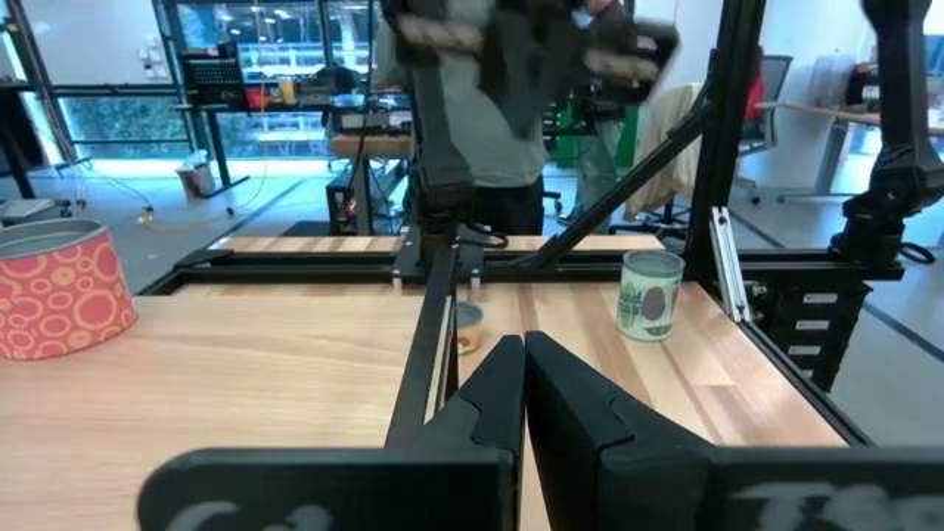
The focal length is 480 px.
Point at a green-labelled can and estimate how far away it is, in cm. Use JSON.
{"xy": [649, 292], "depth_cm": 50.7}
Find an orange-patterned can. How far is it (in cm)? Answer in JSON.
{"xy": [58, 288], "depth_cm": 24.1}
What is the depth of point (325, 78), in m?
3.49
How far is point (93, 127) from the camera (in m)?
3.82
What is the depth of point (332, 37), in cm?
352.2
